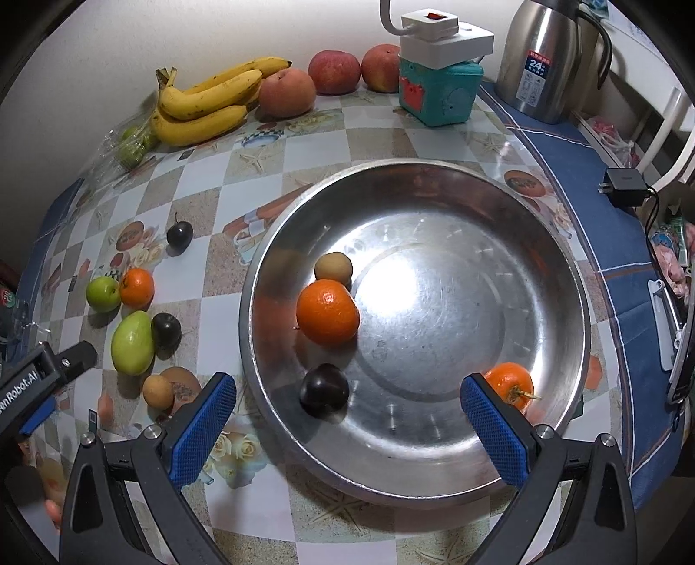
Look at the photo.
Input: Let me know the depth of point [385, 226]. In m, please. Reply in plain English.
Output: About 0.20 metres from the camera.
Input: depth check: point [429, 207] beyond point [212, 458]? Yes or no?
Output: yes
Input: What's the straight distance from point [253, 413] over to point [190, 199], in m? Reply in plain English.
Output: Best guess: 0.23 metres.
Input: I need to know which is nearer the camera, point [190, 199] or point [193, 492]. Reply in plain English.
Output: Looks like point [193, 492].
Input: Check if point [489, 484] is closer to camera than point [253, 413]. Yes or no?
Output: yes
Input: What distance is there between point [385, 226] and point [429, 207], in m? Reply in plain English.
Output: My estimate is 0.04 metres.
